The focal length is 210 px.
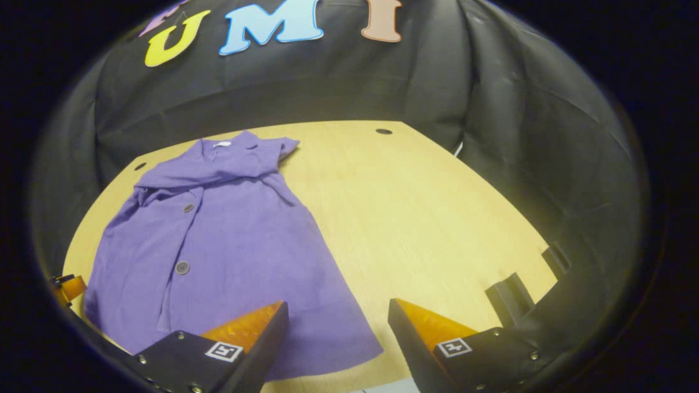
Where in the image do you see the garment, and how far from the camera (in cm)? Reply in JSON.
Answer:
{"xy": [228, 245], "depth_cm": 22.4}

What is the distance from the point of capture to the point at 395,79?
0.632 metres

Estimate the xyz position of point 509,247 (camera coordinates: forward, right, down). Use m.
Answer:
(0.269, 0.289, 0.094)

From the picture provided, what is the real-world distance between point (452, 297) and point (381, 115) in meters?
0.724

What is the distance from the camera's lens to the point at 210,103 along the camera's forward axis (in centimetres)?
51.8

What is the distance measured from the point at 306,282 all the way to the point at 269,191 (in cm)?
18.3

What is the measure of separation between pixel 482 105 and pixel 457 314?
2.620ft

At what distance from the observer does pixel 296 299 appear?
0.593ft

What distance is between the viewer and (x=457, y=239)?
0.918 feet

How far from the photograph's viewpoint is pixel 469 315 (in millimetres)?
176

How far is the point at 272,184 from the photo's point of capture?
0.319m

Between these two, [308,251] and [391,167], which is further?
[391,167]

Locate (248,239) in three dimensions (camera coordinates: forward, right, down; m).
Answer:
(0.237, -0.132, 0.062)

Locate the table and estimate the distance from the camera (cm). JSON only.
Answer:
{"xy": [437, 220], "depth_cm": 31.3}

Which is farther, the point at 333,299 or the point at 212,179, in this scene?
the point at 212,179

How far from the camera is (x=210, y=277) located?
0.596 feet

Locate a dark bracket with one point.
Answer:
[509, 296]

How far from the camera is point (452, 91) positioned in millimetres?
637

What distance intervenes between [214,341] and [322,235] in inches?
8.38

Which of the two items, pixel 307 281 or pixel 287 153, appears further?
pixel 287 153
